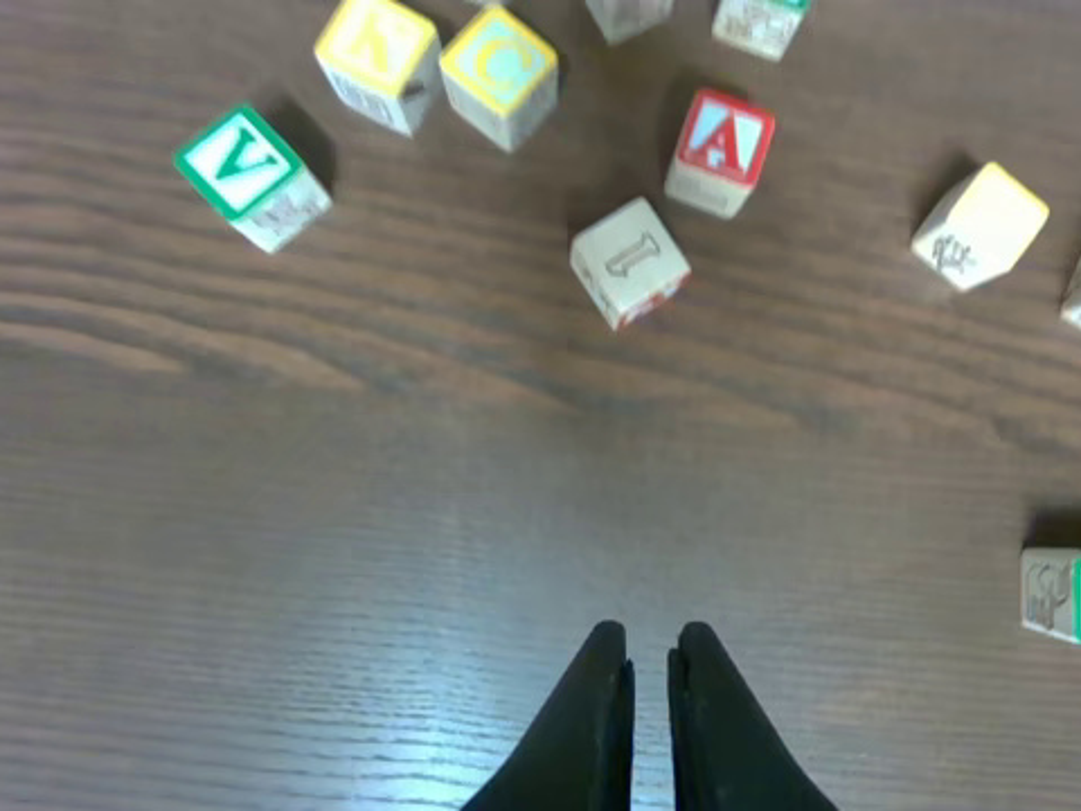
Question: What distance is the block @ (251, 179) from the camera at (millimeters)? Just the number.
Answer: 232

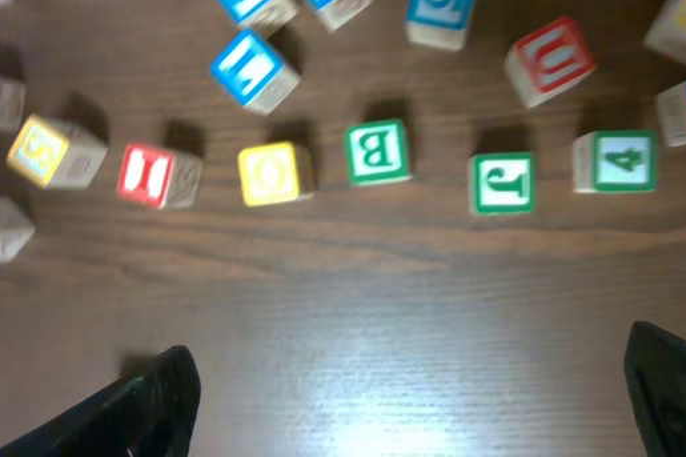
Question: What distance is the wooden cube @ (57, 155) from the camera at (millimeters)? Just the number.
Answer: 243

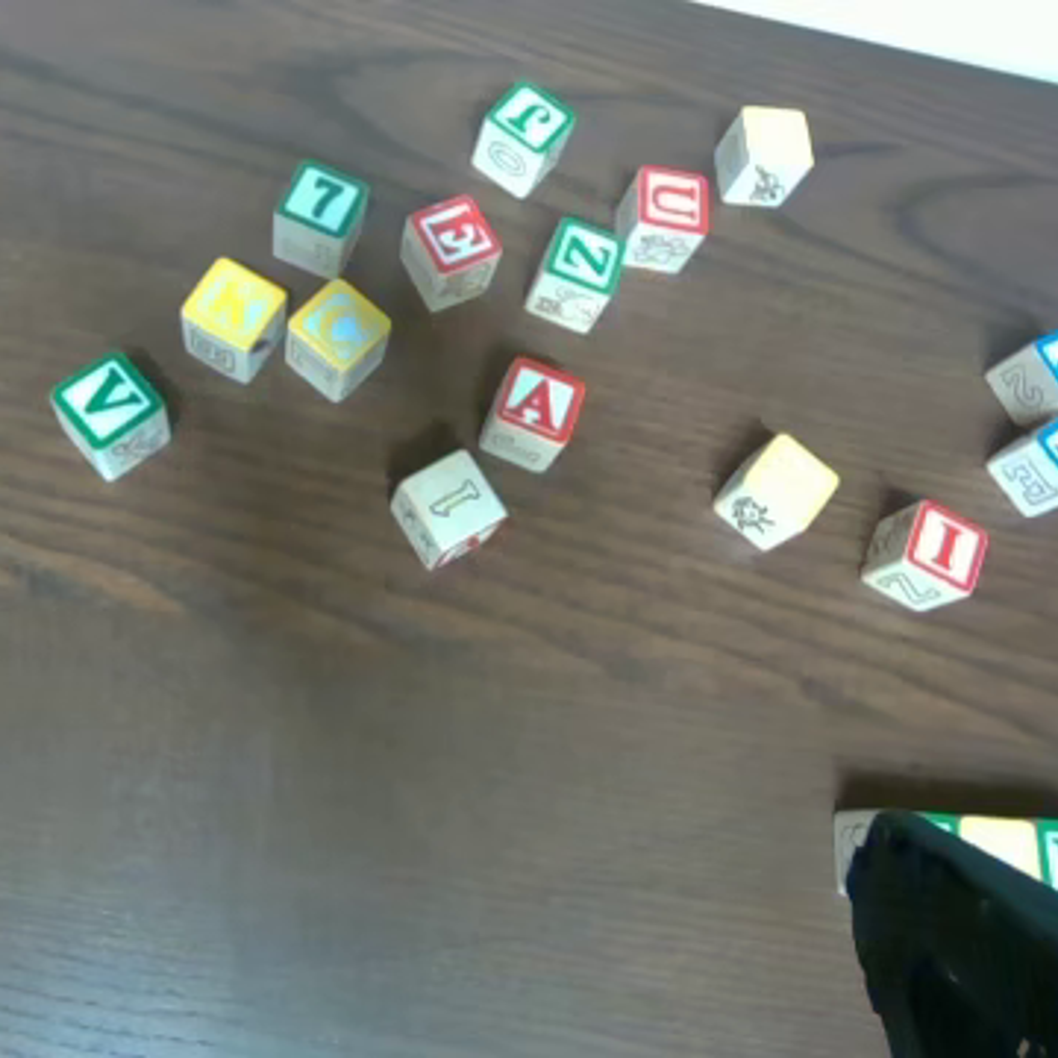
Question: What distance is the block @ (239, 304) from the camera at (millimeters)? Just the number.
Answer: 358

